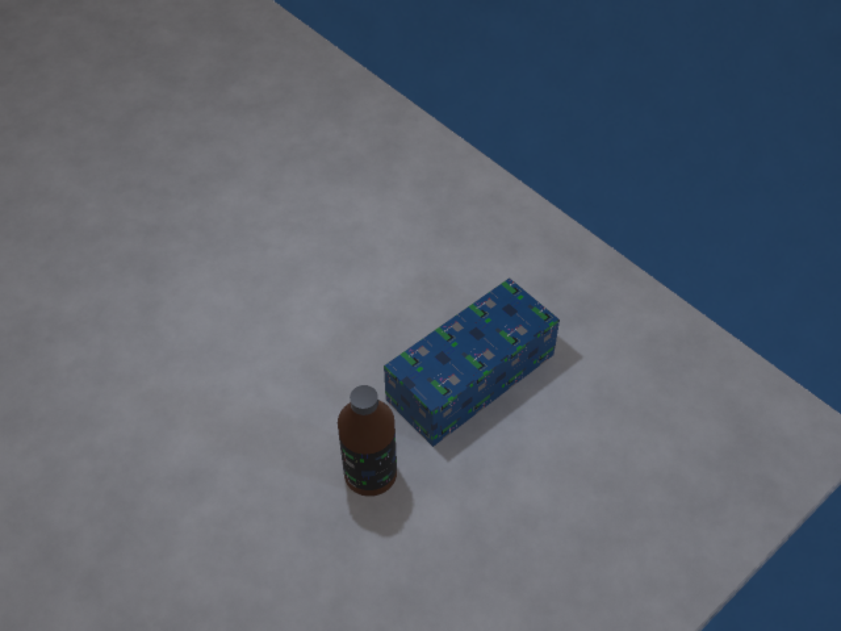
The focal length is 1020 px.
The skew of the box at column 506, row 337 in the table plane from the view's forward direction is 49°.
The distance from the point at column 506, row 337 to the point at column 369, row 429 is 236 millimetres.
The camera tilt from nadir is 38°.
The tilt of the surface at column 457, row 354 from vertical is 90°.
